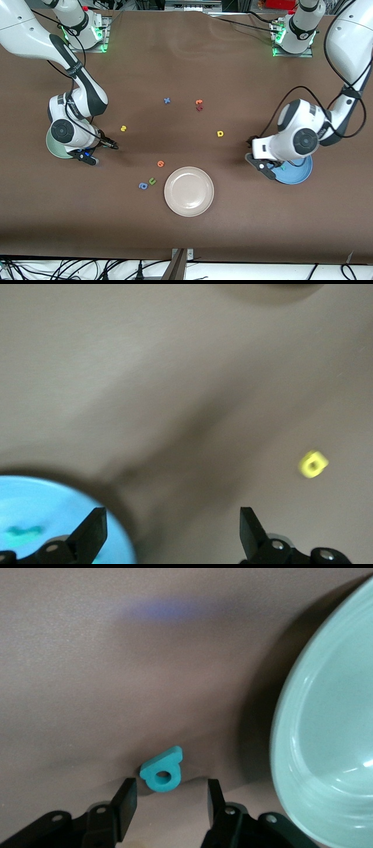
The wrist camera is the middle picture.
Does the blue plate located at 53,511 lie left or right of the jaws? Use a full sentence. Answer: In this image, the blue plate located at 53,511 sits on the gripper's left.
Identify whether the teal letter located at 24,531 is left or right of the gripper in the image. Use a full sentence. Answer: With the gripper as reference, the teal letter located at 24,531 sits to the left.
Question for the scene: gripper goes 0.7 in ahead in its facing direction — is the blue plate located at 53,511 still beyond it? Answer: yes
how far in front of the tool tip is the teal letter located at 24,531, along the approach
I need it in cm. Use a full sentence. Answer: Only counting the approach direction, the teal letter located at 24,531 is forward of the fingertip plane by 3 cm.
